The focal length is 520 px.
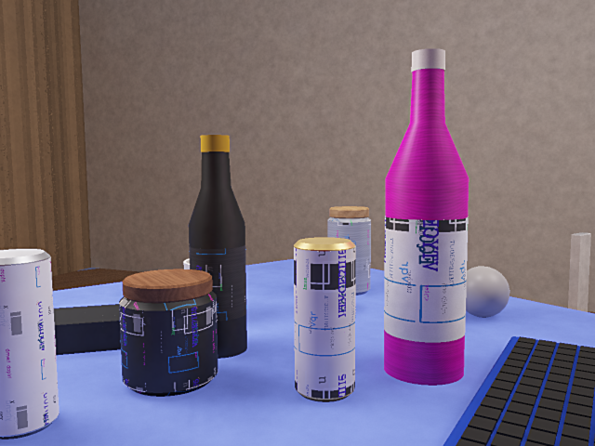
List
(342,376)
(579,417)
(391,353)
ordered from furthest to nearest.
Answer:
(391,353) > (342,376) > (579,417)

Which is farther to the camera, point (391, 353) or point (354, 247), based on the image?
point (391, 353)

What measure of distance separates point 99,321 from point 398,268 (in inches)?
12.77

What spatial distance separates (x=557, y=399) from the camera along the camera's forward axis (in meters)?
0.405

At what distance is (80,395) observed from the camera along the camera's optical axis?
18.05 inches

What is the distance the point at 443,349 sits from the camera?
47.2 cm

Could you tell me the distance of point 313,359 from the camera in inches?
17.14

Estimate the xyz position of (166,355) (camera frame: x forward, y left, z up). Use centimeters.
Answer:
(44.6, 11.1, -11.2)

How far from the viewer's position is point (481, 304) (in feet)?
2.169

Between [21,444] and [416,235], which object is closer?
[21,444]

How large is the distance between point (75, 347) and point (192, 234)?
178 mm

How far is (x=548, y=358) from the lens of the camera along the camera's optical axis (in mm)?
493

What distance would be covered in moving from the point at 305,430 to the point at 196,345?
123 millimetres

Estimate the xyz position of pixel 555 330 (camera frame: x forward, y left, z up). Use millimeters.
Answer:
(632, -311, -129)

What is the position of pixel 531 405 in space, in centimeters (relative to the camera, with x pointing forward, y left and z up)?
(39.7, -17.7, -13.8)

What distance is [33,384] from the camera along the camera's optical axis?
0.385 meters

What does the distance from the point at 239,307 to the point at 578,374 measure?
322mm

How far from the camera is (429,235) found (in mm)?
460

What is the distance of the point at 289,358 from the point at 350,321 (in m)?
0.131

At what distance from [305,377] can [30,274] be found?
9.01 inches

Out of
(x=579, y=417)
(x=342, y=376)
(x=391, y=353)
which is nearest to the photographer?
(x=579, y=417)

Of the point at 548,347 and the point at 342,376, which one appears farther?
the point at 548,347

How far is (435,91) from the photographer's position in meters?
0.471
